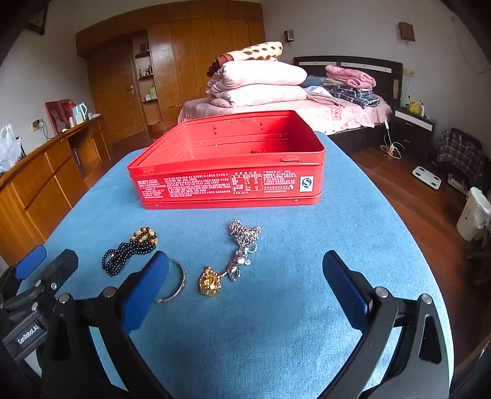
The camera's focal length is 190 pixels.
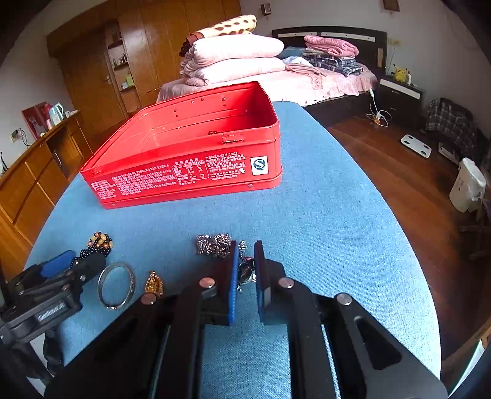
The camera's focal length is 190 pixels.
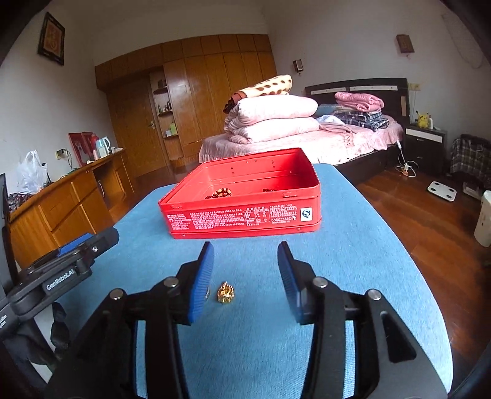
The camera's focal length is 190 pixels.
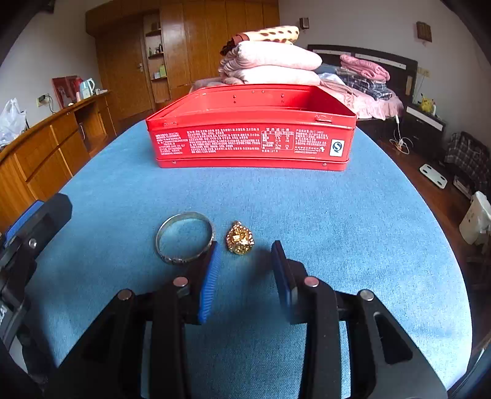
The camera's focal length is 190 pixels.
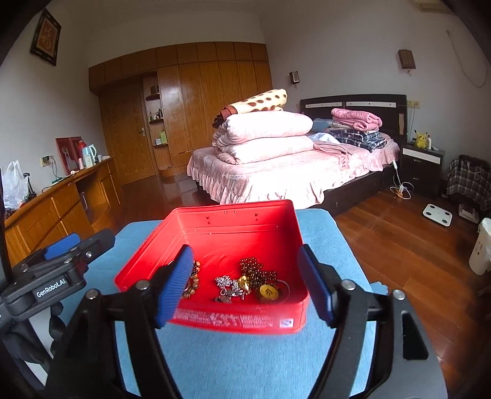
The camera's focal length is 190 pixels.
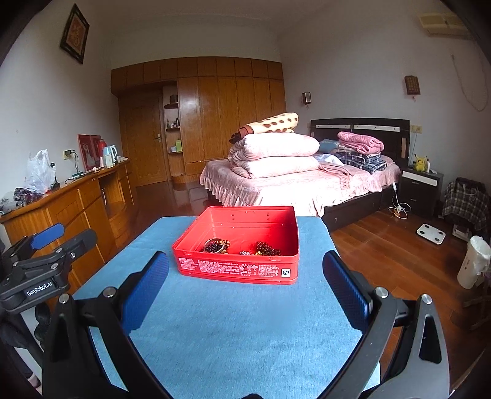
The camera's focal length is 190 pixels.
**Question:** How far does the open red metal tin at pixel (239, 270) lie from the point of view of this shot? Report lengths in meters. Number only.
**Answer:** 0.329

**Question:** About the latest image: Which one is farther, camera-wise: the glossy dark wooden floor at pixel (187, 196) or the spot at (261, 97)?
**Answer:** spot at (261, 97)

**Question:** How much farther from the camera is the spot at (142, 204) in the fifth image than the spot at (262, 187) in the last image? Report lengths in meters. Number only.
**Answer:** 1.063

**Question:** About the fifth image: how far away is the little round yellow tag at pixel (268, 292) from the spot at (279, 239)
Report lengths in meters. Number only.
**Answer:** 0.127

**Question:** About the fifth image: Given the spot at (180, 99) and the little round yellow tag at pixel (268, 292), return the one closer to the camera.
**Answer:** little round yellow tag at pixel (268, 292)

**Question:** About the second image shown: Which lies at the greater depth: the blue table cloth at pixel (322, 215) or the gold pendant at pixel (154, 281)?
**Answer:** blue table cloth

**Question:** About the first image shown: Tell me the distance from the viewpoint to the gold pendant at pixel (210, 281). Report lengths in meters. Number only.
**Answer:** 0.144

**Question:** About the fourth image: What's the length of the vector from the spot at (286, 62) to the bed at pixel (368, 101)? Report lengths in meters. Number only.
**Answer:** 0.758

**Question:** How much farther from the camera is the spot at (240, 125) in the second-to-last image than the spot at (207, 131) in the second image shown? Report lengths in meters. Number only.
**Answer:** 0.717

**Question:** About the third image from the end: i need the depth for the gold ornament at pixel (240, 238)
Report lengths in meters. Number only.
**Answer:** 0.133

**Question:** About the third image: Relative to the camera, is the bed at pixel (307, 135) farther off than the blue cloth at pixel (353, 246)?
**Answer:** Yes.

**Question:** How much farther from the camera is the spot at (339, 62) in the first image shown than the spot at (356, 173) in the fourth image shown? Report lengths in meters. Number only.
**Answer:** 1.664

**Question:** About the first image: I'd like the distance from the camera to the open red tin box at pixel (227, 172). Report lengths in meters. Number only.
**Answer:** 0.200

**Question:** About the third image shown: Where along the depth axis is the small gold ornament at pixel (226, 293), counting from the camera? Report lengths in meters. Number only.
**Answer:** 0.180

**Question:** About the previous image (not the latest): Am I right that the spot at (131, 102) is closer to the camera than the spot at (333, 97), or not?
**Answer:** No.

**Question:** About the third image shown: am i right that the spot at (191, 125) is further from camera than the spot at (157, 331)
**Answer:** Yes.

